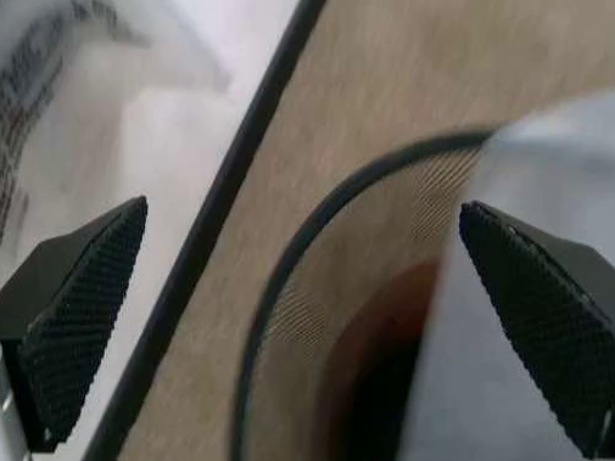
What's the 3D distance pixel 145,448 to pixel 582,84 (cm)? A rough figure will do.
Around 59 centimeters, point to point.

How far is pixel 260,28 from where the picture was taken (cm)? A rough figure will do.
47 centimeters, roughly.

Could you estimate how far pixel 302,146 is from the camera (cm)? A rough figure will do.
Approximately 53 centimeters.

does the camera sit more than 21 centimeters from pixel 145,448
Yep.

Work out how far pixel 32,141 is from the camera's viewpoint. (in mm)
I'd say 253 millimeters.

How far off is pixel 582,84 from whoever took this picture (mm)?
Roughly 471 millimeters from the viewpoint.

